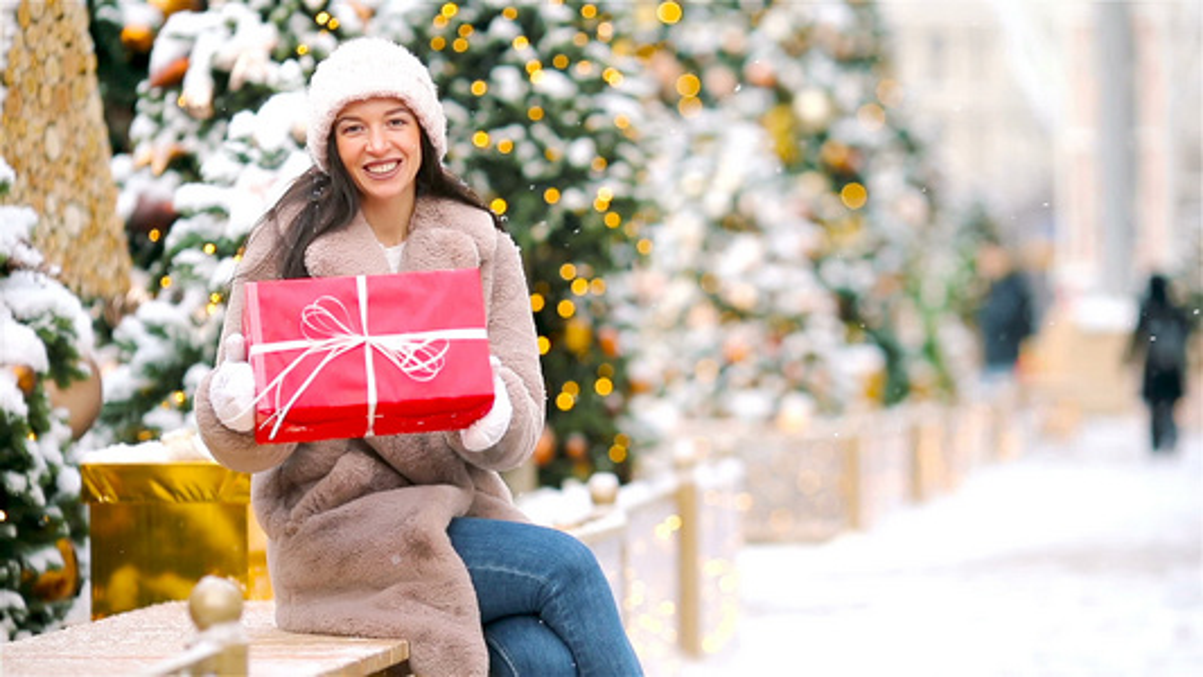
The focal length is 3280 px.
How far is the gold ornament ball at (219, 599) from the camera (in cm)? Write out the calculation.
Edges: (187, 603), (244, 603)
Actual size ≈ 8.0 cm
Size in pixels = 244 - 187 = 57 px
Depth = focal length · actual size / size in pixels = 3280 · 8.0 / 57 = 460.4 cm
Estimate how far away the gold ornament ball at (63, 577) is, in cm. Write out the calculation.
Edges: (74, 545), (43, 600)
Actual size ≈ 15.3 cm
Size in pixels = √((74 - 43)² + (600 - 545)²) = 63 px
Depth = focal length · actual size / size in pixels = 3280 · 15.3 / 63 = 796.6 cm
